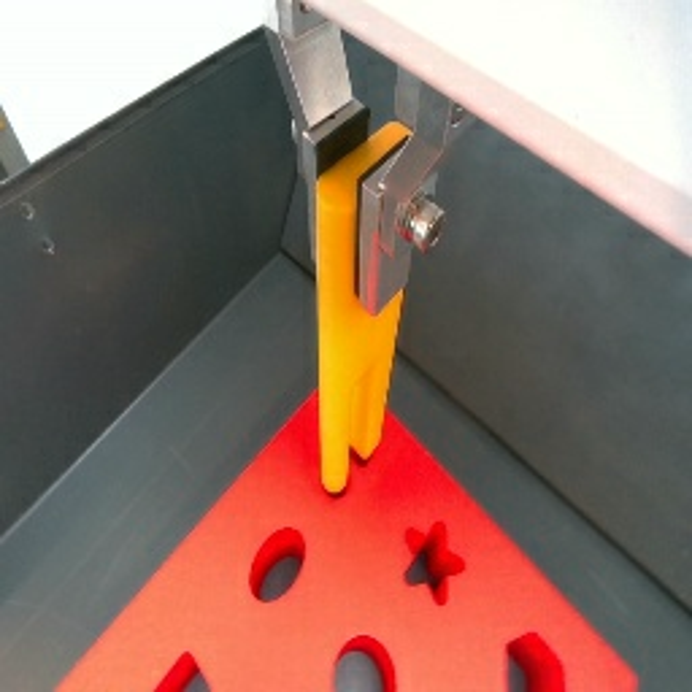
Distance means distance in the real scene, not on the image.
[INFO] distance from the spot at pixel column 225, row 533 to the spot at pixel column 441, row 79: 237 mm
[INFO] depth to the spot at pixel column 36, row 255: 264 mm
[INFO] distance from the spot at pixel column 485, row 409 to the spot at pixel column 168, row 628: 259 mm
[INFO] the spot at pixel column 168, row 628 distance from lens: 233 mm
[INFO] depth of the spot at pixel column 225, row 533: 258 mm
